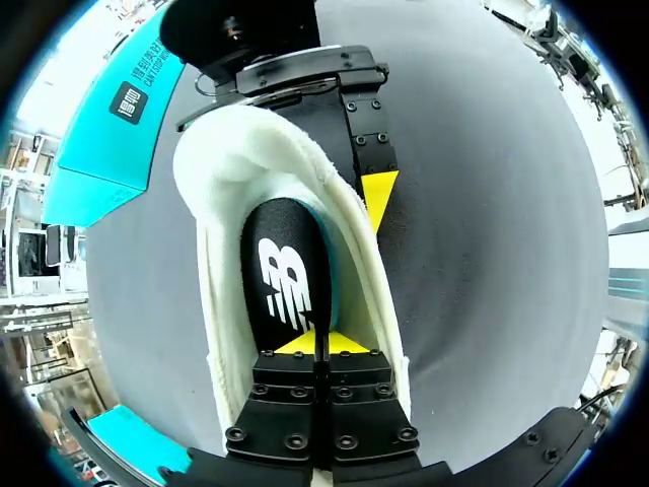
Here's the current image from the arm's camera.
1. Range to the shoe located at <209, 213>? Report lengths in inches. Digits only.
2.9
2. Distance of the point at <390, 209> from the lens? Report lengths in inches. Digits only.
5.8
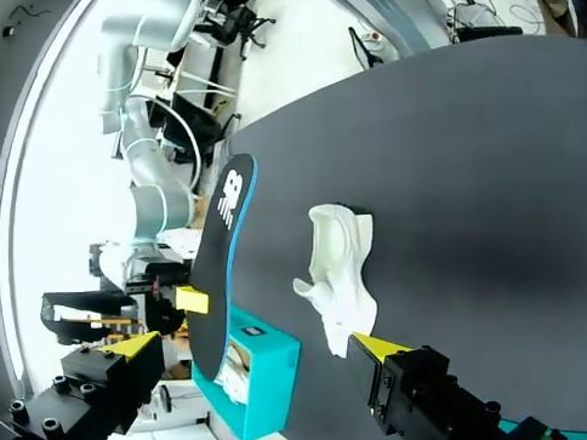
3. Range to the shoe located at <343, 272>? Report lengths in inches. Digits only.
16.4
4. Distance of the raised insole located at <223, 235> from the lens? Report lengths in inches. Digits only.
9.8
